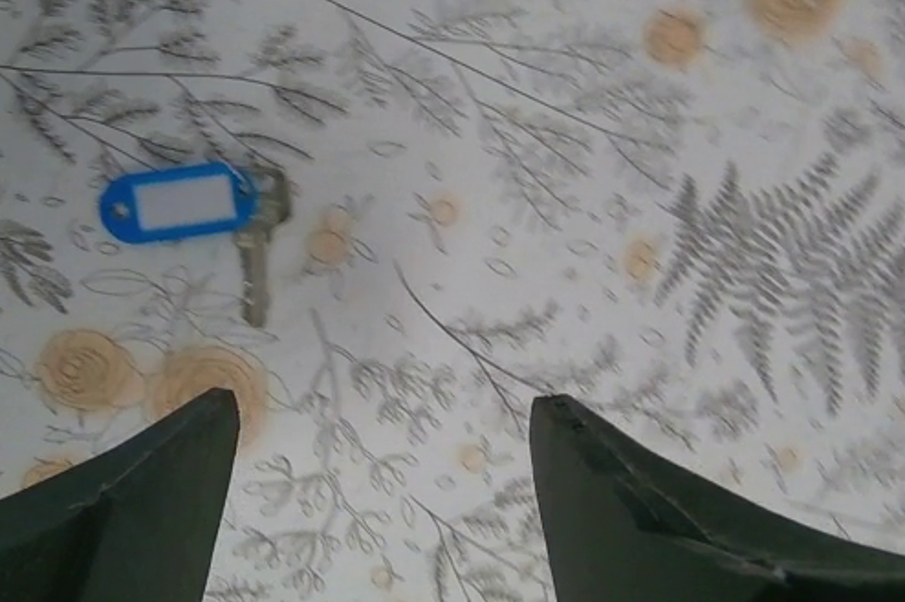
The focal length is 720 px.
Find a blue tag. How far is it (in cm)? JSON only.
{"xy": [207, 198], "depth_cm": 22.7}
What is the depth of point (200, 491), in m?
0.121
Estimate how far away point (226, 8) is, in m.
0.224
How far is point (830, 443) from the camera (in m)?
0.293
